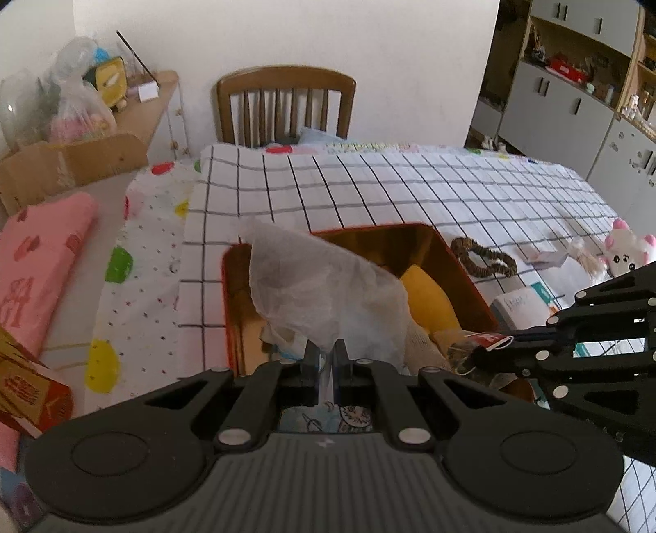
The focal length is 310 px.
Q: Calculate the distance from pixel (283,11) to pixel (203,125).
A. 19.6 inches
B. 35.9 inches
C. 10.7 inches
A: A
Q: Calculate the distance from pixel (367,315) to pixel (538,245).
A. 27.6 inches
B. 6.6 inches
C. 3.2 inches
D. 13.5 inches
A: D
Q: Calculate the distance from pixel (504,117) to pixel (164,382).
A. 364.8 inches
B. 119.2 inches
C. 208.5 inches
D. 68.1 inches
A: B
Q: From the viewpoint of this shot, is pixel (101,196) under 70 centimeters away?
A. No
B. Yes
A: B
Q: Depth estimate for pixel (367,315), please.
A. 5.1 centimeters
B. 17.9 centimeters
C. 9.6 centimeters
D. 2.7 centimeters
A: B
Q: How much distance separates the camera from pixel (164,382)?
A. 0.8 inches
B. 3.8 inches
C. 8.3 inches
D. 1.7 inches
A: C
